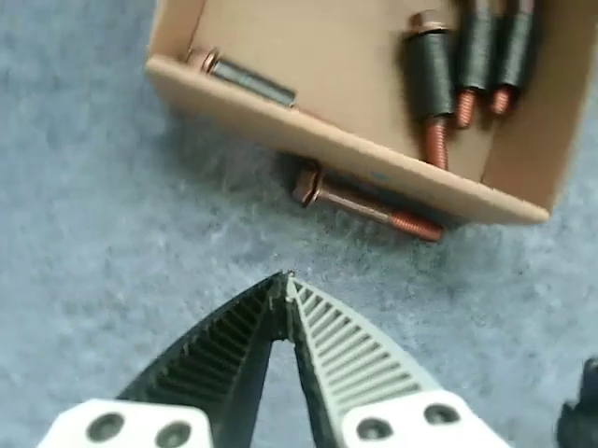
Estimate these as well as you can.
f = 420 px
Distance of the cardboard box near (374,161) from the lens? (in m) approx. 0.152 meters
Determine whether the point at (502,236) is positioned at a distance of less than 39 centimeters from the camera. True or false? true
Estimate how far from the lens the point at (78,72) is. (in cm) approx. 17.3 centimeters
